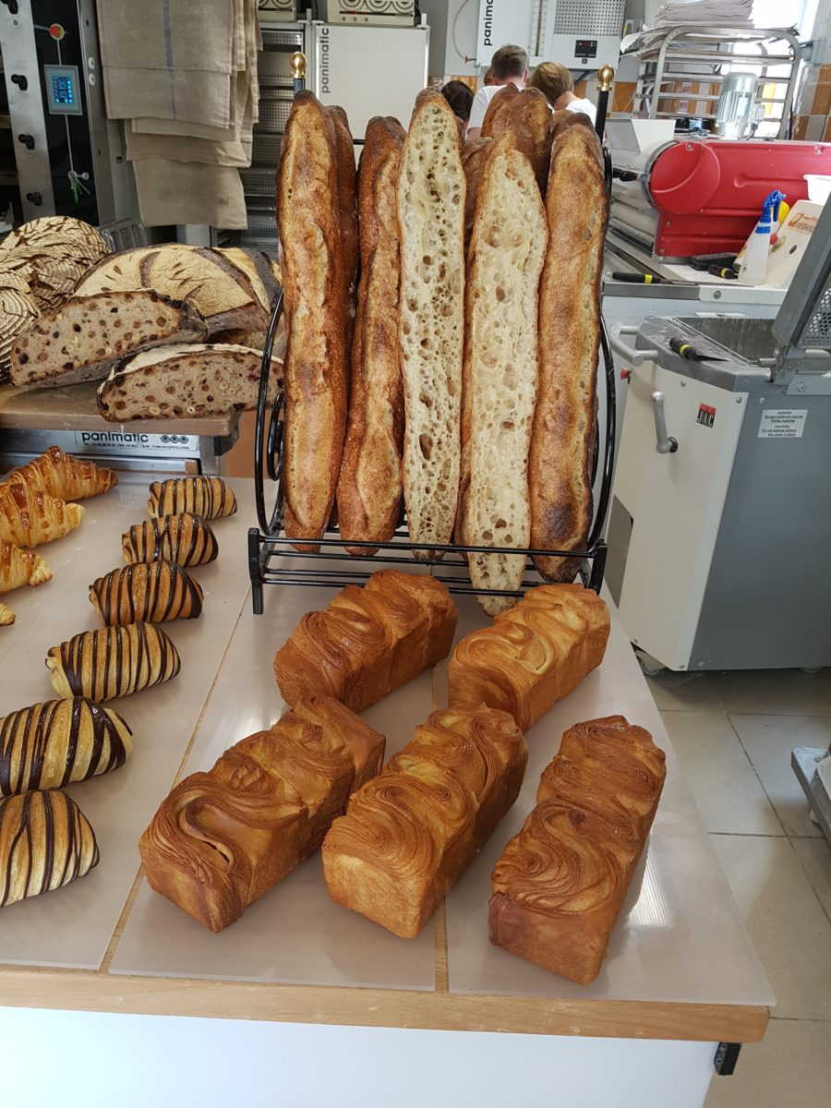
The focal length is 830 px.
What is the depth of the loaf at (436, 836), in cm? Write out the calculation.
Opposite edges: (497, 709), (349, 911)
Physical size ≈ 21.5 cm
Apparent size = sqrt((497 - 349)^2 + (911 - 709)^2) = 250 px
Distance = focal length * physical size / apparent size = 830 * 21.5 / 250 = 71.4 cm
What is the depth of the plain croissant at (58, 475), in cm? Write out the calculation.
Opposite edges: (0, 484), (117, 478)
Physical size ≈ 19.0 cm
Apparent size = sqrt((117 - 0)^2 + (484 - 478)^2) = 117 px
Distance = focal length * physical size / apparent size = 830 * 19.0 / 117 = 134.8 cm
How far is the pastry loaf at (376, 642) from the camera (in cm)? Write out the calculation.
Opposite edges: (282, 698), (448, 590)
Physical size ≈ 22.4 cm
Apparent size = sqrt((448 - 282)^2 + (698 - 590)^2) = 198 px
Distance = focal length * physical size / apparent size = 830 * 22.4 / 198 = 93.9 cm
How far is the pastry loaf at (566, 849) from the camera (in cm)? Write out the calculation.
Opposite edges: (623, 716), (532, 965)
Physical size ≈ 21.2 cm
Apparent size = sqrt((623 - 532)^2 + (965 - 716)^2) = 265 px
Distance = focal length * physical size / apparent size = 830 * 21.2 / 265 = 66.4 cm
